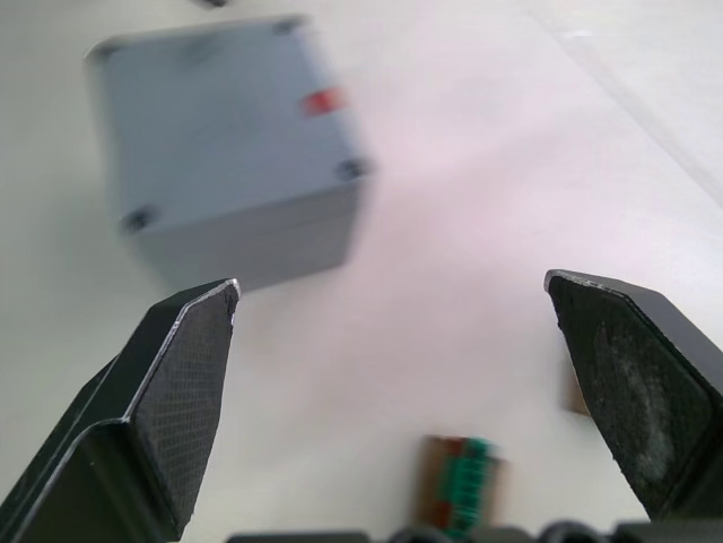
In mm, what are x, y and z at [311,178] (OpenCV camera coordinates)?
(-15, -28, 139)

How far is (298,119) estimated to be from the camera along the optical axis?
148mm

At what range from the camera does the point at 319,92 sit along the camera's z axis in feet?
0.507

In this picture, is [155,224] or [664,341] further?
[155,224]

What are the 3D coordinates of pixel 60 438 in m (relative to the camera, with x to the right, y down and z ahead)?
(-0.038, 0.021, 0.055)

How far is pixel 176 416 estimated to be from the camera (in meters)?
0.068

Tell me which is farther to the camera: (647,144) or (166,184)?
(647,144)

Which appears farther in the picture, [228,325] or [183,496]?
[228,325]

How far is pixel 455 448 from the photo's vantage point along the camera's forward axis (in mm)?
156

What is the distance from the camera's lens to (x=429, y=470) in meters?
0.162

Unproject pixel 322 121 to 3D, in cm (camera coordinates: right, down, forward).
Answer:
(-1.3, -4.9, 14.9)

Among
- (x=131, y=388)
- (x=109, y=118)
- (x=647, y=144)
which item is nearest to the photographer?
(x=131, y=388)

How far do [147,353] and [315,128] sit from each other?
102 mm

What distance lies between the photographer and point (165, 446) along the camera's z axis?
6.4 centimetres

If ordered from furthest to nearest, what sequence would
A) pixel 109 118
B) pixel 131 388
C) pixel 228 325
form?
pixel 109 118, pixel 228 325, pixel 131 388

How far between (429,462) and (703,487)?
0.372 feet

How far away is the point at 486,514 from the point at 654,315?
0.364 feet

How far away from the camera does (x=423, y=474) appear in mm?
161

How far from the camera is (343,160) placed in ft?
0.470

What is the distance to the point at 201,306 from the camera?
8.1 centimetres

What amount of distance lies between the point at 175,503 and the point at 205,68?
138 mm

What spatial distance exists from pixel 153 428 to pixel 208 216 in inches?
3.14

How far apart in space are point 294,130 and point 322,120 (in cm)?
1.1
